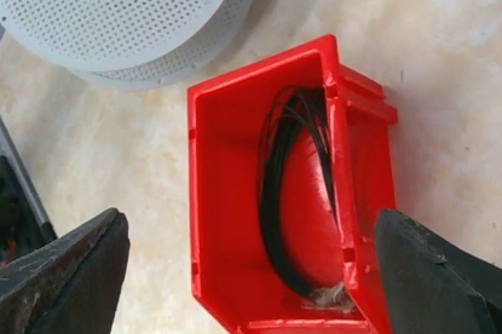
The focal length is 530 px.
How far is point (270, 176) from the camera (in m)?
0.391
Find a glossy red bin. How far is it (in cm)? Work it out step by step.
Position in the image: (261, 312)
Edge pixels: (190, 193), (394, 195)
Span in pixels = sqrt((394 - 190)**2 + (195 - 193)**2) = 204 px
Real span ~ 13.0 cm
Depth = focal length * real span / span in pixels = 530 * 13.0 / 204 = 33.8 cm
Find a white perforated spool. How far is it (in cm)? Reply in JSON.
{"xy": [102, 21], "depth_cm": 36.6}
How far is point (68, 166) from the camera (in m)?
0.594
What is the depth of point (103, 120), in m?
0.564
